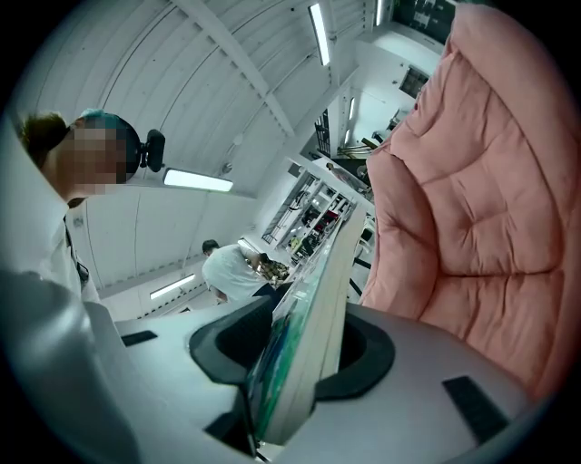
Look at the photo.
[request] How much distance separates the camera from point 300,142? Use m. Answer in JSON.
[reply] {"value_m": 3.02}
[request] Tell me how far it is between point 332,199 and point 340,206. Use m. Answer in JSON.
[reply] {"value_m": 0.20}
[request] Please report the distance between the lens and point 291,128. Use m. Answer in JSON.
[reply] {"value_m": 2.64}
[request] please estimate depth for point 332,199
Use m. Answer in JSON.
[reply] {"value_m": 2.60}
